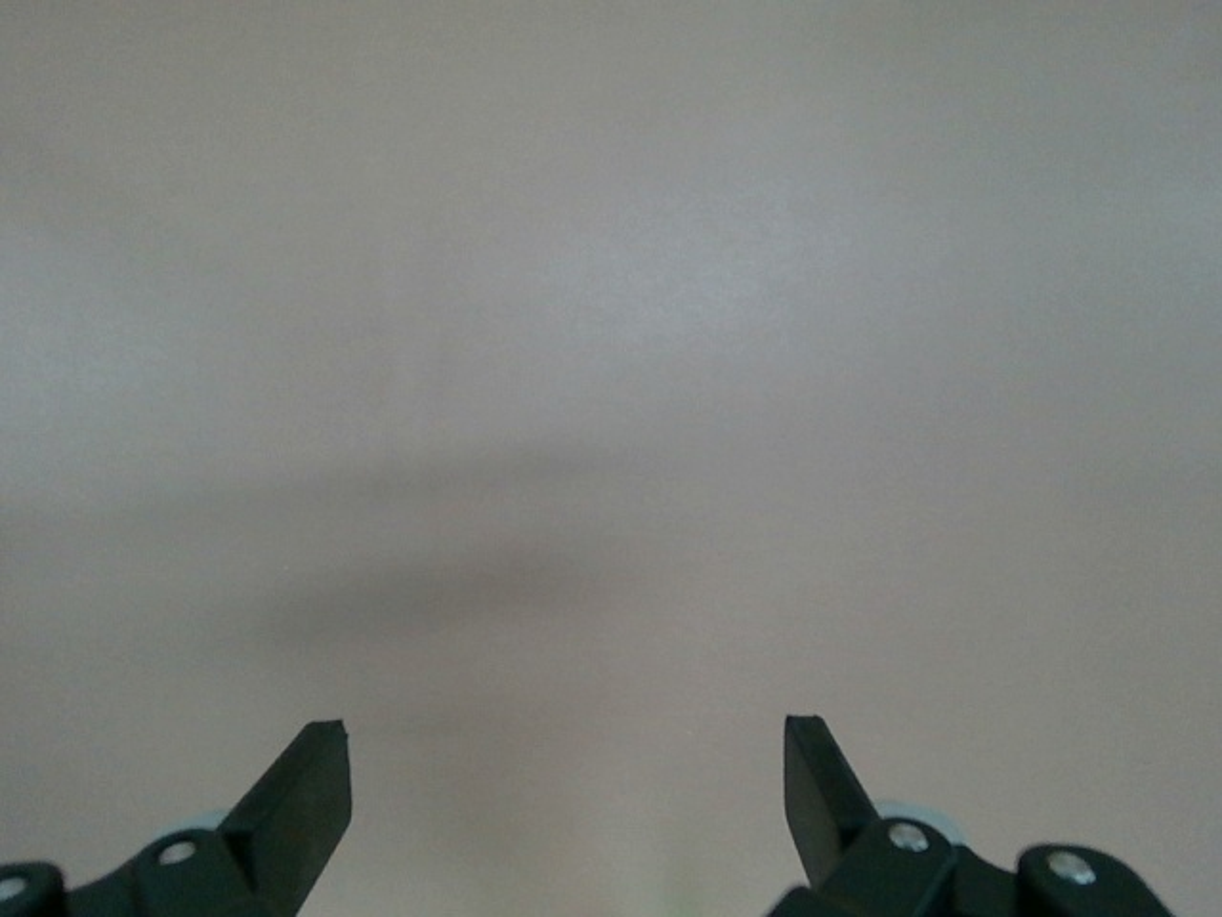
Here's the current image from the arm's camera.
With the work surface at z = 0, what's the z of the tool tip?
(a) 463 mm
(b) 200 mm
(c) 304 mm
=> a
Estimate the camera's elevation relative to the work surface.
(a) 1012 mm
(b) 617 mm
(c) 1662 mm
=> b
